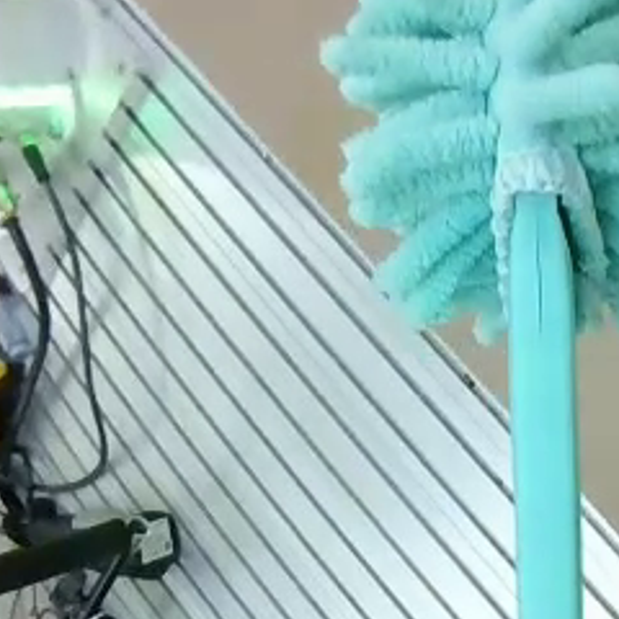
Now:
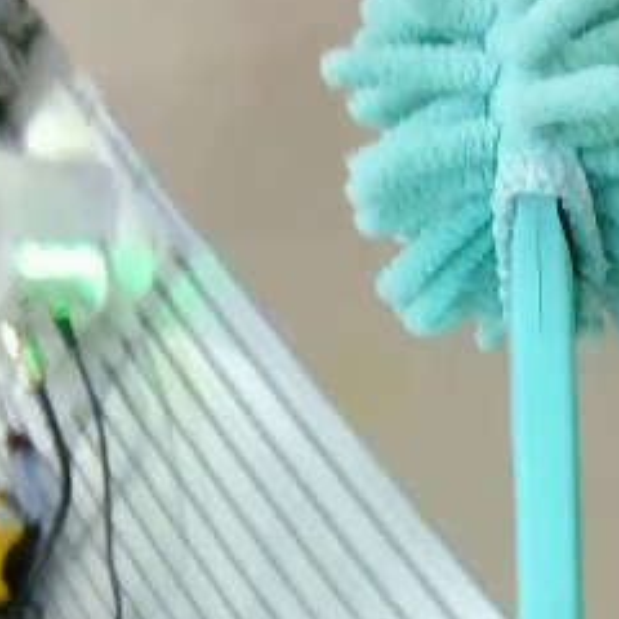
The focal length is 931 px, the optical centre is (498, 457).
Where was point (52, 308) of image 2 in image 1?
[21, 142]
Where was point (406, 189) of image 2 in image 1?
moved
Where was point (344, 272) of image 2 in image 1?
[301, 45]
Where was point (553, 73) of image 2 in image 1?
moved
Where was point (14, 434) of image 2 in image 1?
out of view
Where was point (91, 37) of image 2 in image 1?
out of view
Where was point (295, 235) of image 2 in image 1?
[251, 17]
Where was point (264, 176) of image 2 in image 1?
out of view
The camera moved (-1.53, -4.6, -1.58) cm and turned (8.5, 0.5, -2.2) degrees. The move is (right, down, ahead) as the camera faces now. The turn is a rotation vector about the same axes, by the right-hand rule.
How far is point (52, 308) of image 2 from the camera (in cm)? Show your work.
In image 1: (21, 142)
Lens distortion: too large to triangulate
Depth ≈ 68.6 cm
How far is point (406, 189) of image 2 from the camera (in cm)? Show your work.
In image 1: it moved, so can't triangulate
Depth ≈ 13.4 cm
